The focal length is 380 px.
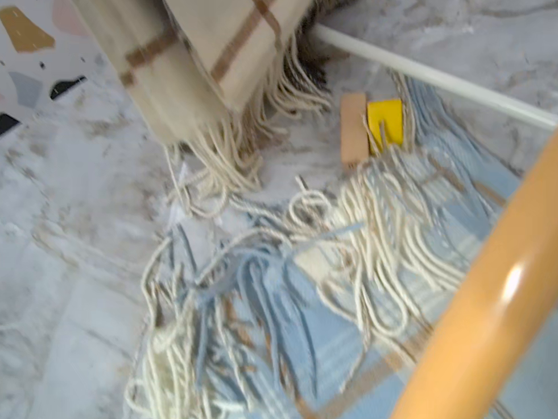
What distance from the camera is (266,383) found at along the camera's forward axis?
255 mm

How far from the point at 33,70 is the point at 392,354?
545 millimetres

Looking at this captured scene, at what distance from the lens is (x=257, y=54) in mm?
302

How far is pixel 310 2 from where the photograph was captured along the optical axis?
36.0 centimetres

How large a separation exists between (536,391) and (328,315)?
138 millimetres

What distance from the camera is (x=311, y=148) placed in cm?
36.6

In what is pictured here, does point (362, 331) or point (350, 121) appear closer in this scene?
point (362, 331)

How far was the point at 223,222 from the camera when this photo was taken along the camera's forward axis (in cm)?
35.4

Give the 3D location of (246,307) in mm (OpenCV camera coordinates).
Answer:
(-22, 67, 280)

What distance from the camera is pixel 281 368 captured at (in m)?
0.26

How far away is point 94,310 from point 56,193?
14.7cm

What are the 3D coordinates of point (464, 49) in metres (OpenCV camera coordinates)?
(0.186, -0.148, 0.373)

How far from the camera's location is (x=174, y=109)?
11.34 inches

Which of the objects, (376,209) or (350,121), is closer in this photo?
(376,209)

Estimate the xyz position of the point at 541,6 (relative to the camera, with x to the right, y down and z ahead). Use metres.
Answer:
(0.268, -0.192, 0.373)

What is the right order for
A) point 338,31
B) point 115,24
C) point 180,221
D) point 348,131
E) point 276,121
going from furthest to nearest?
point 338,31
point 276,121
point 180,221
point 348,131
point 115,24

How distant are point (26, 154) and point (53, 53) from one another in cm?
13.9

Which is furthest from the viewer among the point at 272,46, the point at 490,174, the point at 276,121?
the point at 276,121

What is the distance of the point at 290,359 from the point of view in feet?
0.85

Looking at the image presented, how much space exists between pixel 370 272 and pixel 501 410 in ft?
0.38

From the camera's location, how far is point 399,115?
328 mm

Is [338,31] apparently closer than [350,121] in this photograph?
No

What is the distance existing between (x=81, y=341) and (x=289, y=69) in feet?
0.97
